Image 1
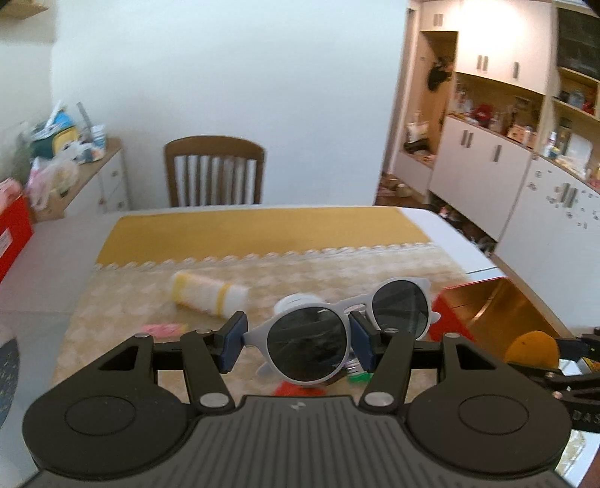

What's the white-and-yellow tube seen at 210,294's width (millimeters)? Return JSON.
{"result_mm": 46}
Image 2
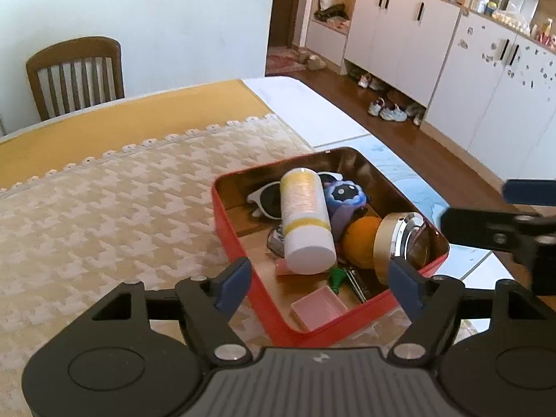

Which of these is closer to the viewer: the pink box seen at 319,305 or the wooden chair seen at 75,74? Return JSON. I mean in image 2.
{"result": "pink box"}
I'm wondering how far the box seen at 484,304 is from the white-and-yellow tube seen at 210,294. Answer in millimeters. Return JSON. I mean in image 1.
{"result_mm": 449}
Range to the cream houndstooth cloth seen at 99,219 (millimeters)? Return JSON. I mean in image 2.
{"result_mm": 294}
